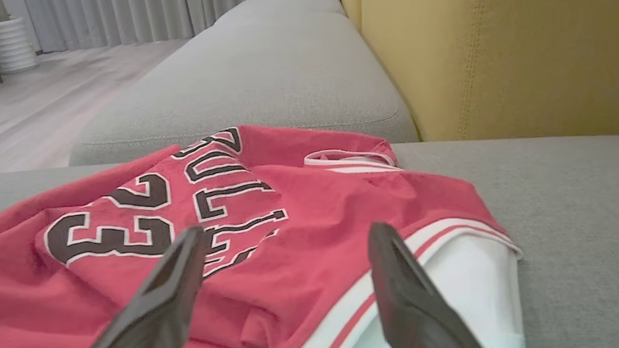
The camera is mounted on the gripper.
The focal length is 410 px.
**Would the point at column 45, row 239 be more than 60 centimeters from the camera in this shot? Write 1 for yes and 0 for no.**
0

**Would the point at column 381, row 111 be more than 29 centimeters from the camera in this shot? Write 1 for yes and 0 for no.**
1

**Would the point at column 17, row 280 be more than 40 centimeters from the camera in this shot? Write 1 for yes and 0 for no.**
0

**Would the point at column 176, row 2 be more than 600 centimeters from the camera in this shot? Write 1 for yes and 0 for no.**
0

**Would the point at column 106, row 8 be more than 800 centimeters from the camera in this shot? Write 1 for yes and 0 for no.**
0

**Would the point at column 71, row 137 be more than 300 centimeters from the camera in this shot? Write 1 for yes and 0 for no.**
0

